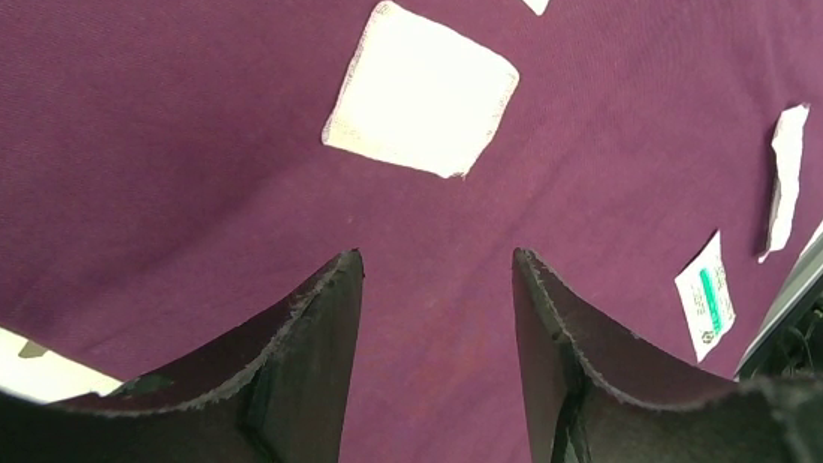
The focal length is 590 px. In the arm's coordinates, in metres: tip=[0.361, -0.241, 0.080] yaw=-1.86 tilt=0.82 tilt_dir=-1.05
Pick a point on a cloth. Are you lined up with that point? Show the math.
Cloth: pixel (422, 101)
Spot straight below the gripper: (331, 187)
Offset right in the image ≈ 0.036 m
Offset up in the image ≈ 0.025 m
Image right, in the arm's axes = (cos(yaw), sin(yaw)) = (cos(-1.86), sin(-1.86)) = (-0.285, -0.958)
Image up, in the arm's axes = (-sin(yaw), cos(yaw)) = (0.958, -0.285)
Move = offset right × image right + offset up × image up = 0.036 × (-0.285, -0.958) + 0.025 × (0.958, -0.285) = (0.014, -0.042) m
Goal = tip + move = (0.361, -0.241) + (0.014, -0.042) = (0.375, -0.283) m
Distance to move = √(0.014² + (-0.042)²) = 0.044 m
Lined up (within 0.02 m)? 0.044 ≥ 0.02, so no
